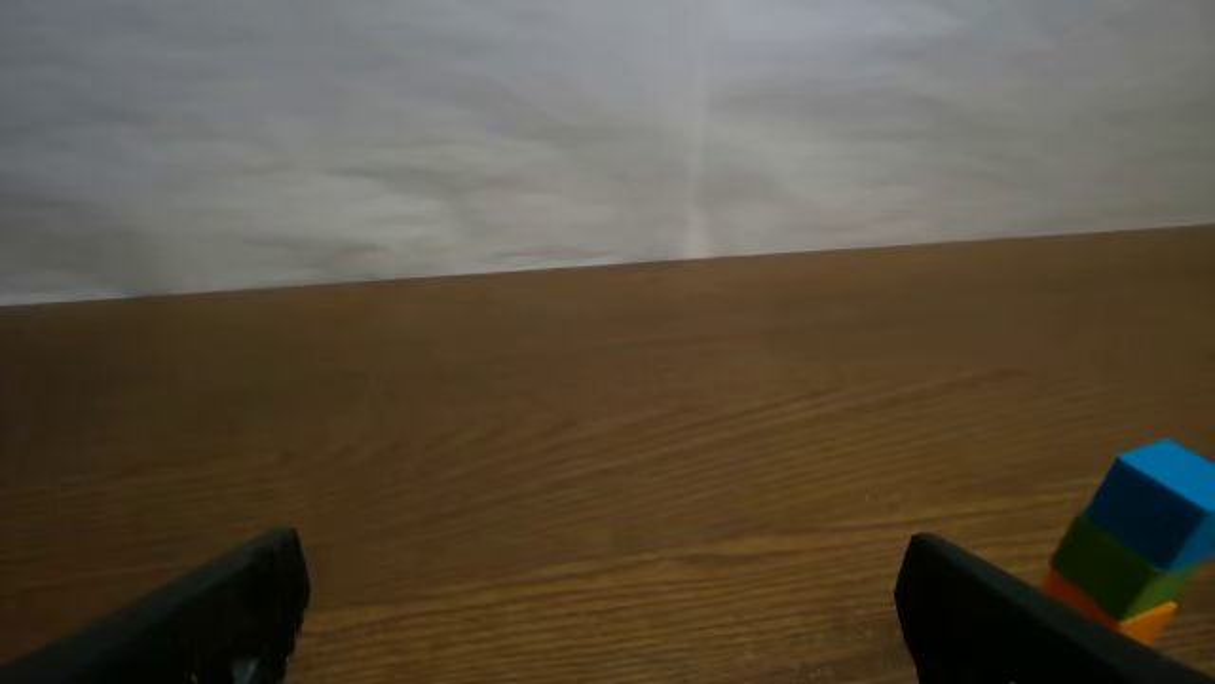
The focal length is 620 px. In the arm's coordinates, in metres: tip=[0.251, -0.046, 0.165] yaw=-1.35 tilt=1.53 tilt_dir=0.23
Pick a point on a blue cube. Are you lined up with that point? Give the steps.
Blue cube: pixel (1160, 502)
Going straight down, the gripper lands: below the image
Offset right in the image ≈ 0.184 m
Offset up in the image ≈ 0.090 m
Image right, in the arm's axes = (cos(yaw), sin(yaw)) = (cos(-1.35), sin(-1.35)) = (0.219, -0.976)
Image up, in the arm's axes = (-sin(yaw), cos(yaw)) = (0.976, 0.219)
Move = offset right × image right + offset up × image up = 0.184 × (0.219, -0.976) + 0.090 × (0.976, 0.219) = (0.128, -0.160) m
Goal = tip + move = (0.251, -0.046) + (0.128, -0.160) = (0.379, -0.206) m
Length of the move = √(0.128² + (-0.160)²) = 0.205 m
Lined up (within 0.02 m)? 0.205 ≥ 0.02, so no
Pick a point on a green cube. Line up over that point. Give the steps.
Green cube: pixel (1111, 567)
Going straight down, the gripper lands: below the image
Offset right in the image ≈ 0.180 m
Offset up in the image ≈ 0.089 m
Image right, in the arm's axes = (cos(yaw), sin(yaw)) = (cos(-1.35), sin(-1.35)) = (0.219, -0.976)
Image up, in the arm's axes = (-sin(yaw), cos(yaw)) = (0.976, 0.219)
Move = offset right × image right + offset up × image up = 0.180 × (0.219, -0.976) + 0.089 × (0.976, 0.219) = (0.126, -0.156) m
Goal = tip + move = (0.251, -0.046) + (0.126, -0.156) = (0.377, -0.202) m
Length of the move = √(0.126² + (-0.156)²) = 0.201 m
Lined up before the move (within 0.02 m)? 0.201 ≥ 0.02, so no
